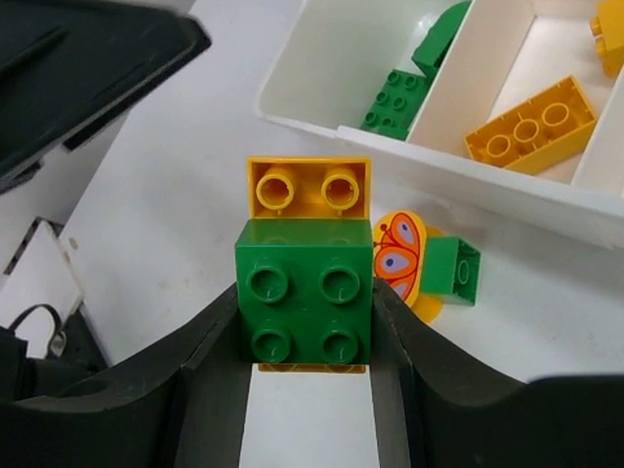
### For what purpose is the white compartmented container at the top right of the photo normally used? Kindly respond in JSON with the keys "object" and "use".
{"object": "white compartmented container", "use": "storing and sorting small items"}

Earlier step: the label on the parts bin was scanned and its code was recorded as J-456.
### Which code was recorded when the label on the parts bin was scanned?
J-456

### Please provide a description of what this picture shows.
A black gripper holds green and yellow toy building bricks above a white surface, with further bricks and a white divided container nearby.

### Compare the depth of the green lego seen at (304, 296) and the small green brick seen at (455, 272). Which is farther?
small green brick

